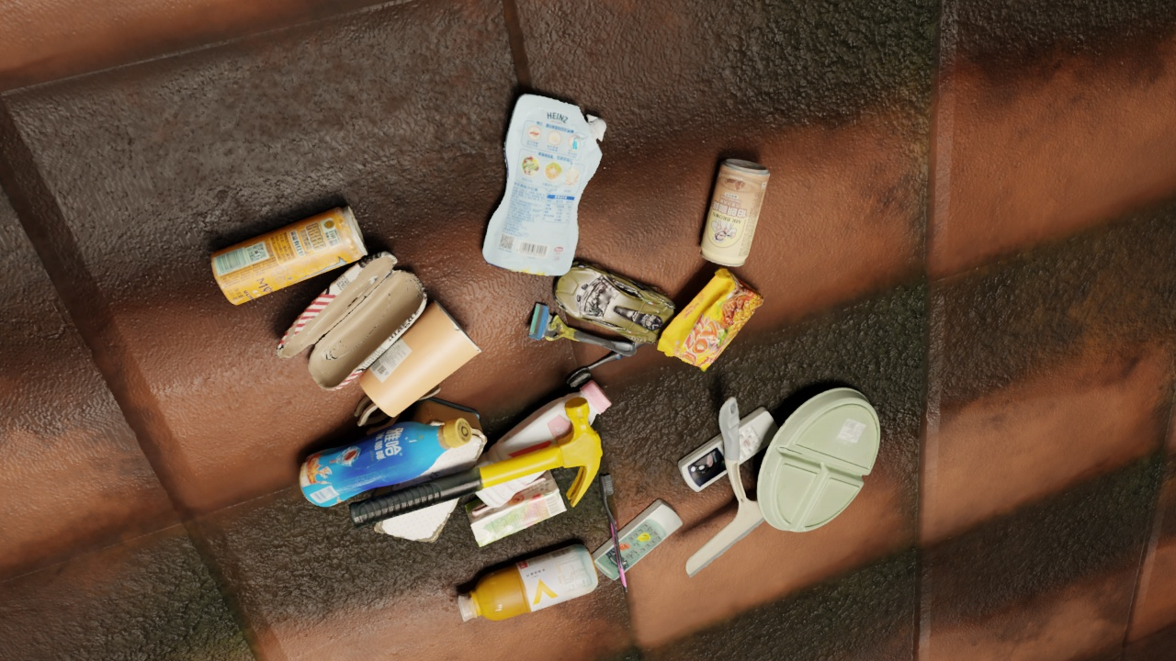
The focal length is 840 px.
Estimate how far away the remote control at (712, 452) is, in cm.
117.7
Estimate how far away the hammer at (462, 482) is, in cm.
99.0
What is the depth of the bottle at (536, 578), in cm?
114.5
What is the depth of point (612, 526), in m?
1.162
